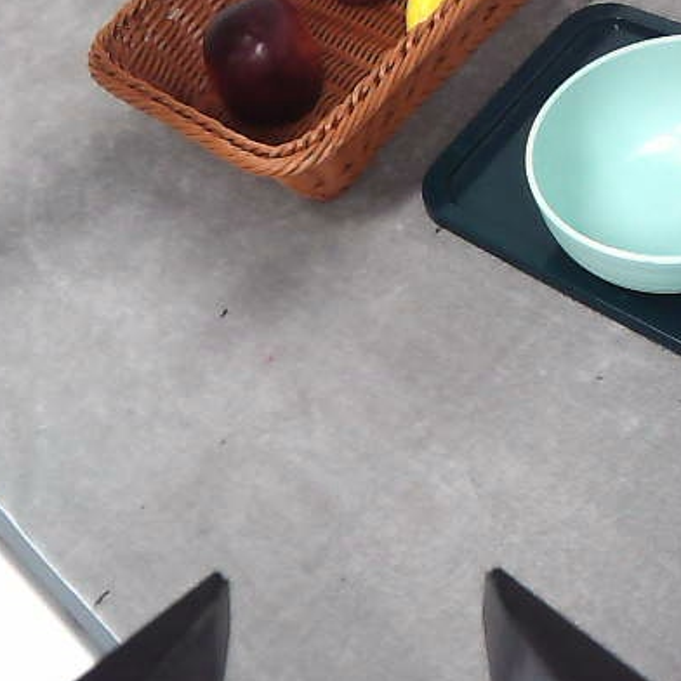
Question: Figure out whether the wicker basket at pixel x=383, y=68 lies left or right of the hand.
Answer: right

Question: Find: distance between gripper tips and the teal bowl at pixel x=680, y=158. A rough figure will do.
Answer: 33 cm

Question: If the end effector travels 40 cm straight along where it's pointed, does it stop short of the wicker basket at pixel x=383, y=68?
Answer: nope

